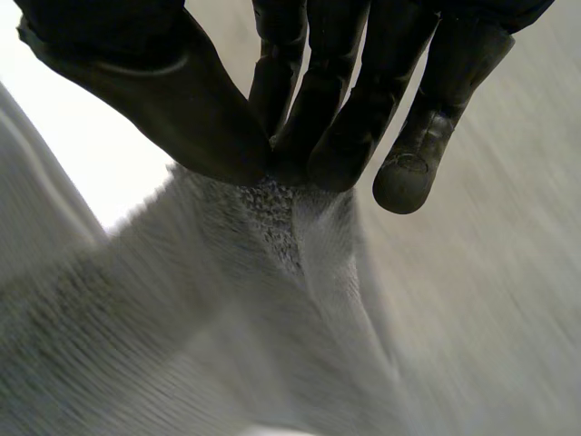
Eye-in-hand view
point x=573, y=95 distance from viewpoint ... 19 in
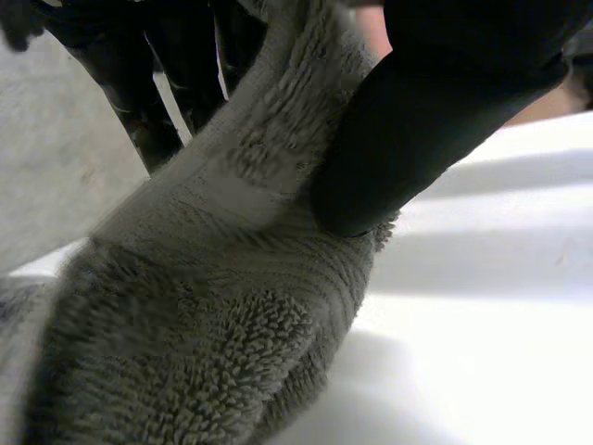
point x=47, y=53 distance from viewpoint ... 27 in
